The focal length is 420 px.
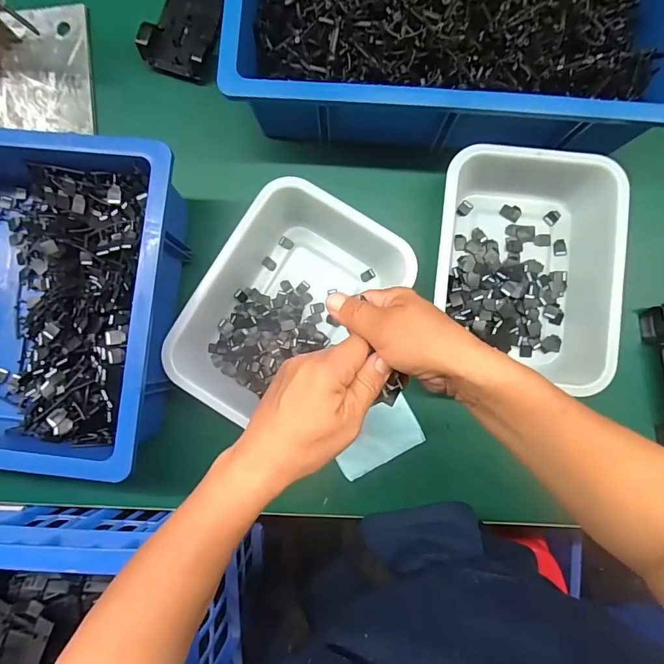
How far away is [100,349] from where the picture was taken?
40.8 cm

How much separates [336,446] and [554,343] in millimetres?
331

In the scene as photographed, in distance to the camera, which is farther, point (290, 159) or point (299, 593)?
point (290, 159)

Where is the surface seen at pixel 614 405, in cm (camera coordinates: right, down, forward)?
(34.1, 8.8, 50.1)

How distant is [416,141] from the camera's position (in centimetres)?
46.0

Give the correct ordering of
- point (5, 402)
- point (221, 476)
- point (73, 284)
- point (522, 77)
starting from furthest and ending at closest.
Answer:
point (5, 402)
point (73, 284)
point (522, 77)
point (221, 476)

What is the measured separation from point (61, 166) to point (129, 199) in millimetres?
67

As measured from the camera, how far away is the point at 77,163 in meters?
0.408

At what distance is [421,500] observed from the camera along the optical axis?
18.59 inches

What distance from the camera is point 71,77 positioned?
0.503 m

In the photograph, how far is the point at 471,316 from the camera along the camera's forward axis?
18.59 inches

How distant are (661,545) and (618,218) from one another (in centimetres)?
31.5

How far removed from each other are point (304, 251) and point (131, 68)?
0.995ft

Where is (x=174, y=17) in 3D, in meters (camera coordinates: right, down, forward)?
(-0.189, -0.377, 0.499)

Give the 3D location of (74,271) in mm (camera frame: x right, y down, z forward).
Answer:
(-275, -64, 444)

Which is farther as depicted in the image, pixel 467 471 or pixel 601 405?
pixel 601 405

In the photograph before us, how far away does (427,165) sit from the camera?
19.32 inches

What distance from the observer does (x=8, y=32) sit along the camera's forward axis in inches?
19.64

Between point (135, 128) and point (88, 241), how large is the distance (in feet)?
0.521

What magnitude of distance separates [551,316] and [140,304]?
1.438ft

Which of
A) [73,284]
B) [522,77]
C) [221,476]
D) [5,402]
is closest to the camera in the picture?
[221,476]

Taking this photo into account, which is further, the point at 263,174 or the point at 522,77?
the point at 263,174

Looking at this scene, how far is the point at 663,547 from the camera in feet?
0.837
